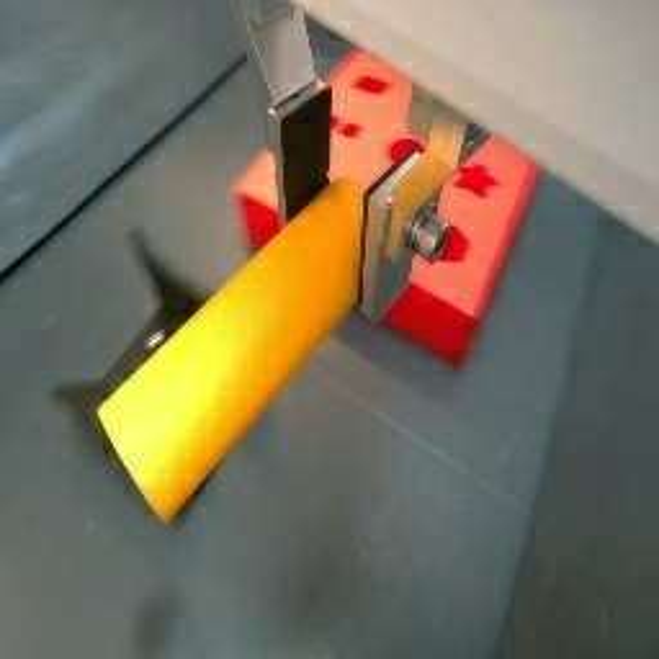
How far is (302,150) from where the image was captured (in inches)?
5.77

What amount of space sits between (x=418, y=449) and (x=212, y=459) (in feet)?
0.681

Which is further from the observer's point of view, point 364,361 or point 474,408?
point 364,361

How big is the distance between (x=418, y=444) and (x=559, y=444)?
0.323 feet

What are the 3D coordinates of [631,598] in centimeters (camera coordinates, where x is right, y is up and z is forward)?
(15.5, -10.1, 19.9)

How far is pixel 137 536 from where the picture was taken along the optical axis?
28.1 centimetres

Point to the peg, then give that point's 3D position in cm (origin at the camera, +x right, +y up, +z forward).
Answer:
(238, 379), at (-2.6, -1.2, 12.3)

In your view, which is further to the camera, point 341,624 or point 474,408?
point 474,408

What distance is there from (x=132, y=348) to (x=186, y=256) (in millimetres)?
95

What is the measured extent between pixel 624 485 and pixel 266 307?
23.4 centimetres

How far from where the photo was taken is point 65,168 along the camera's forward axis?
17.31 inches

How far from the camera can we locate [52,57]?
44.6cm

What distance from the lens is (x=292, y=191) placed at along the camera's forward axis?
0.153 metres

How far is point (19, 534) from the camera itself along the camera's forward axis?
286mm

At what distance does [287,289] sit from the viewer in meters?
0.133

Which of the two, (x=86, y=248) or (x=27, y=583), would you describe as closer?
(x=27, y=583)

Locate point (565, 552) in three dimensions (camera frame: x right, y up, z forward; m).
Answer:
(0.144, -0.099, 0.236)

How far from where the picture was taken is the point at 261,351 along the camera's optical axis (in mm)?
127
